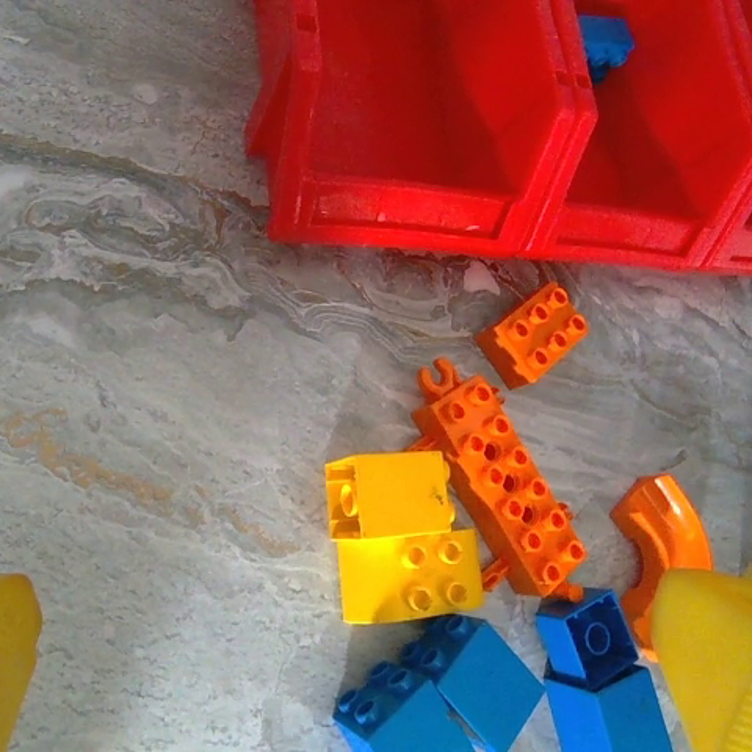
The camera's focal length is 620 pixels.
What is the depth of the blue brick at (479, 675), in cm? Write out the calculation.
True size ≈ 3.1 cm
Endpoints: (450, 703), (508, 648)
Apparent size = √((508 - 450)² + (703 - 648)²) = 80 px
Depth = focal length · true size / apparent size = 620 · 3.1 / 80 = 24.0 cm
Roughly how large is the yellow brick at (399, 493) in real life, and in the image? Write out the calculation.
True size ≈ 4.9 cm
Endpoints: (328, 499), (447, 490)
Apparent size = √((447 - 328)² + (499 - 490)²) = 119 px
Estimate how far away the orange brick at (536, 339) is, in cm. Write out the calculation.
True size ≈ 3.1 cm
Endpoints: (516, 310), (554, 364)
Apparent size = √((554 - 516)² + (364 - 310)²) = 66 px
Depth = focal length · true size / apparent size = 620 · 3.1 / 66 = 29.1 cm
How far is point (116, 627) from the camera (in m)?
0.214
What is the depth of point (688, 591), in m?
0.084
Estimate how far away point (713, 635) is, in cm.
7.9
